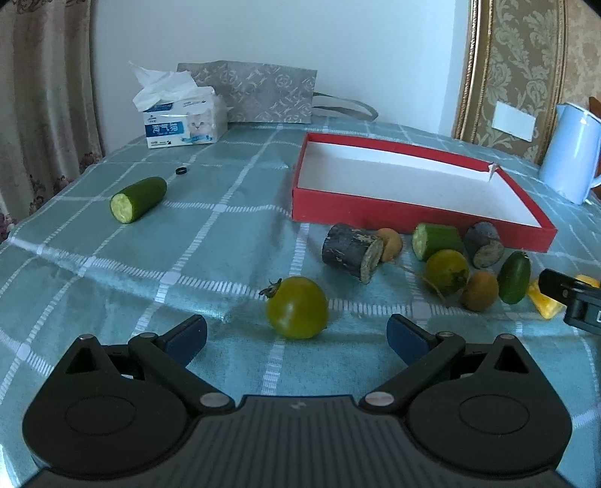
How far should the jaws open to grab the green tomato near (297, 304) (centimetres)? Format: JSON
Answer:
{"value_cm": 3.5}
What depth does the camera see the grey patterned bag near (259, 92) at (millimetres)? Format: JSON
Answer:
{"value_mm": 501}
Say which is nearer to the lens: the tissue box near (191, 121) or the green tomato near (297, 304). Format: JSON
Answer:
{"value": "green tomato"}
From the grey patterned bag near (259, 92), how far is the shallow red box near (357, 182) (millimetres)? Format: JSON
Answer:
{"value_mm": 325}
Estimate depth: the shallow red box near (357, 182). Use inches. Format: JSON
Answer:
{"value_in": 13.2}
